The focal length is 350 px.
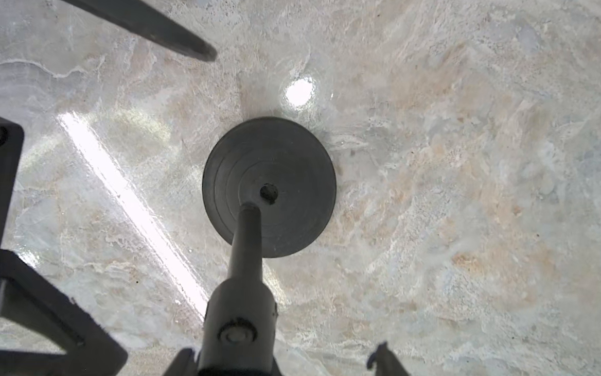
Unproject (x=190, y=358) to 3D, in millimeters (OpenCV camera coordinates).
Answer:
(-29, 41, 91)

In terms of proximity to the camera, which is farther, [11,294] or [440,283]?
[440,283]

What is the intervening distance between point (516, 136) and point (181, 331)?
343mm

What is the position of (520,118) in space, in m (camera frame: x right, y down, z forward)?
(0.189, -0.056, 0.300)

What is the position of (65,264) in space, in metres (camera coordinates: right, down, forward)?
(-0.211, 0.063, 0.307)

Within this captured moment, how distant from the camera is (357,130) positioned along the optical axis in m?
0.296

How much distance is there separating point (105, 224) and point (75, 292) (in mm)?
68

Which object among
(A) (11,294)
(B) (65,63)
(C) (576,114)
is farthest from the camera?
(C) (576,114)

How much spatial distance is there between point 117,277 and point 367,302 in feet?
0.754

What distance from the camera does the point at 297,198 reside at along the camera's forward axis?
293 mm

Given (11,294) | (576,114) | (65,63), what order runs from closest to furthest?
(11,294) < (65,63) < (576,114)

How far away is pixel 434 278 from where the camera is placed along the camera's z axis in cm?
33.0

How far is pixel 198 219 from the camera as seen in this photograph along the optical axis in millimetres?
306

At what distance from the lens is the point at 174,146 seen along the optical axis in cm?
29.1

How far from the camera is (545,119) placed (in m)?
0.302

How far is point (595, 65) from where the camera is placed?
29.4 cm

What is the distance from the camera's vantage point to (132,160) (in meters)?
0.291

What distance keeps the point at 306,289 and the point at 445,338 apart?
0.468 feet

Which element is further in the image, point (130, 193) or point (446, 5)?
point (130, 193)

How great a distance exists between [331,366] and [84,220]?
261mm

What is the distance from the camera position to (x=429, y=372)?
35.1 cm

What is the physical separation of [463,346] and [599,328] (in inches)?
5.24

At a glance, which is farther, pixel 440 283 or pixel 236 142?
pixel 440 283
